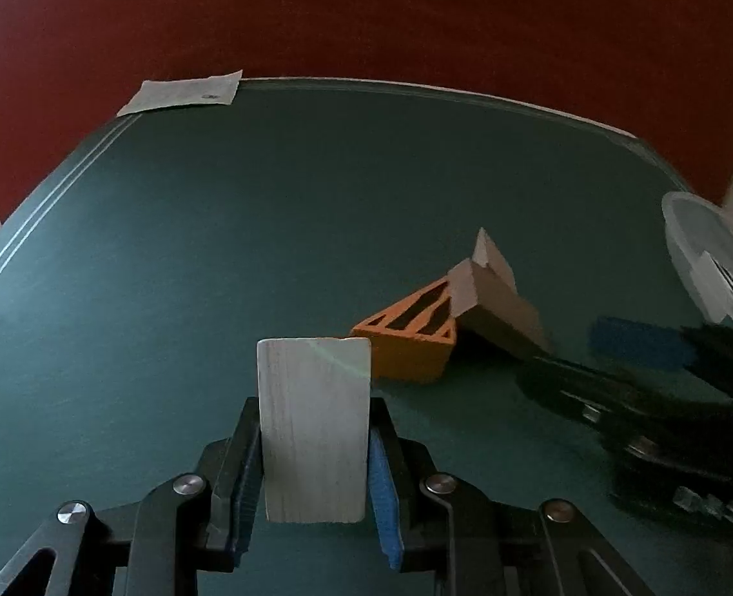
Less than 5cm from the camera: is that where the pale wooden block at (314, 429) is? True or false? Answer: False
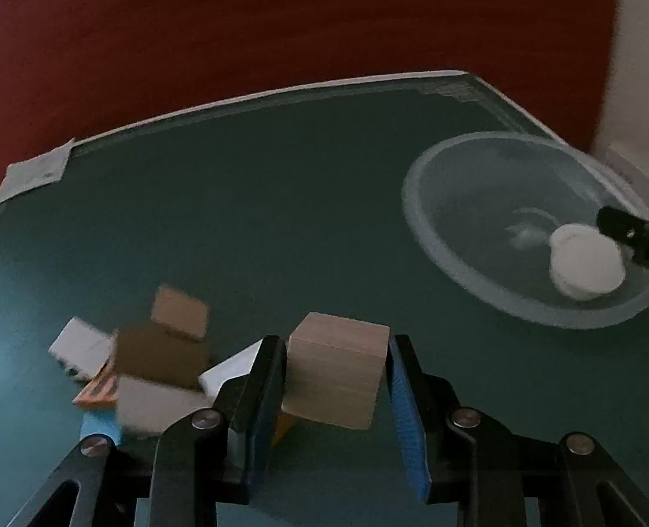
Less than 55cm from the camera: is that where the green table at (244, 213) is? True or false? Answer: True
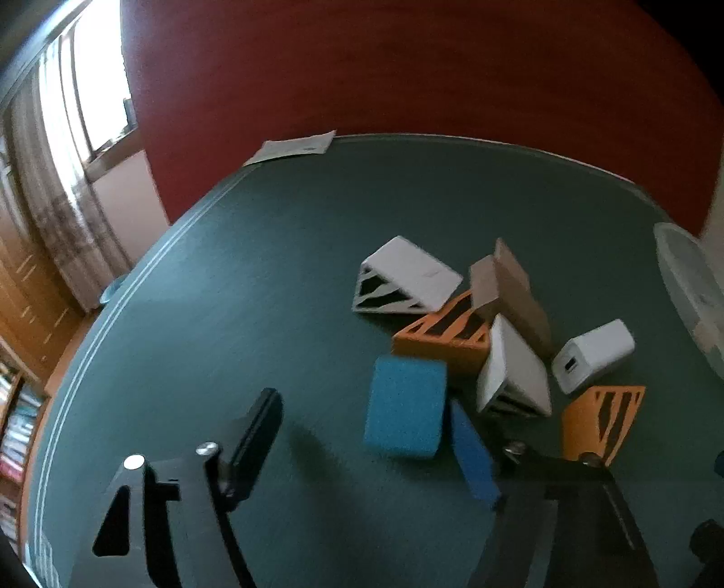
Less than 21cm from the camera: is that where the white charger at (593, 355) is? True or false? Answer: True
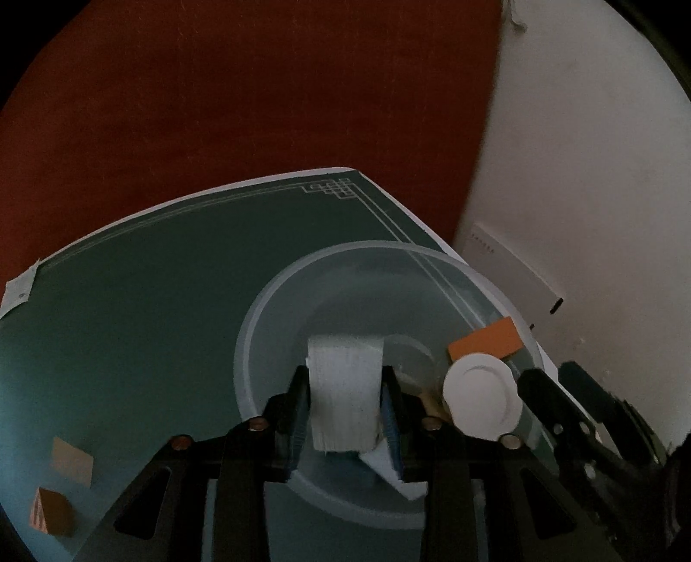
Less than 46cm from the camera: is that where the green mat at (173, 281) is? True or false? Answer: True
